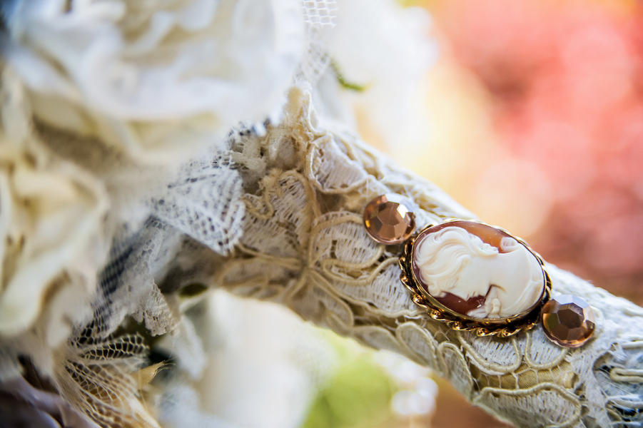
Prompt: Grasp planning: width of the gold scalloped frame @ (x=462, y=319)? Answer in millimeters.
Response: About 20 millimeters.

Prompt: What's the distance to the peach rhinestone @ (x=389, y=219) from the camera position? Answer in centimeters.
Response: About 9.1 centimeters.

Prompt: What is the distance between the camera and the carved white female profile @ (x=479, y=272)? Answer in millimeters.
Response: About 86 millimeters.

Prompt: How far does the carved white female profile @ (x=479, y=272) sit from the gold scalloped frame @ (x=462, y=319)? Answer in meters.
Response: About 0.010 meters.

